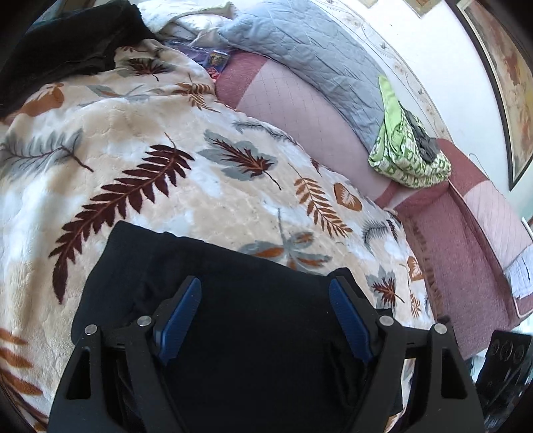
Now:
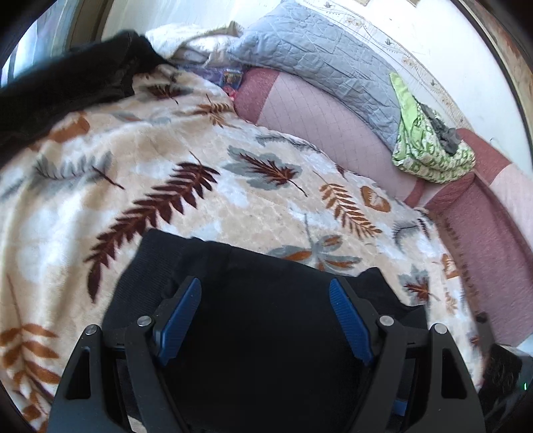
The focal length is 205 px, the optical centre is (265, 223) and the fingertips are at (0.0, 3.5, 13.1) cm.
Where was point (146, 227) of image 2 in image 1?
[114, 216]
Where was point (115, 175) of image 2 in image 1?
[84, 155]
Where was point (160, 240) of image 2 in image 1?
[131, 234]
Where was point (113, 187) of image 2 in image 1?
[82, 169]
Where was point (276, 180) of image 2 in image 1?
[251, 170]
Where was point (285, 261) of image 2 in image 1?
[260, 260]
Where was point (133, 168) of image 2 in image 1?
[104, 148]
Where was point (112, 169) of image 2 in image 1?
[82, 148]
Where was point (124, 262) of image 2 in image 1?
[91, 258]
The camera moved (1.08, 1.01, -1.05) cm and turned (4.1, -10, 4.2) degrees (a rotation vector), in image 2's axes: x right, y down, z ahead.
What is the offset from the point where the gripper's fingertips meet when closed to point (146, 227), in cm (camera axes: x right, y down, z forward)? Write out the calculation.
In image 1: (114, 216)
Lens distortion: too large to triangulate
Depth by eye ≈ 17.6 cm
Right of the camera ≈ -11.7 cm
Down from the camera ≈ 0.4 cm
From the fingertips = (right, down, depth) - fingertips = (-11.7, 0.4, 17.6) - (0.0, 3.5, 13.1) = (-11.7, -3.1, 4.5) cm
Between the fingers? no
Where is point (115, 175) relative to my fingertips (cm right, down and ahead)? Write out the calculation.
In image 1: (84, 155)
Lens distortion: too large to triangulate
Depth by eye ≈ 18.4 cm
Right of the camera ≈ -17.3 cm
Down from the camera ≈ -5.5 cm
From the fingertips = (right, down, depth) - fingertips = (-17.3, -5.5, 18.4) - (0.0, 3.5, 13.1) = (-17.3, -9.0, 5.3) cm
Between the fingers? no
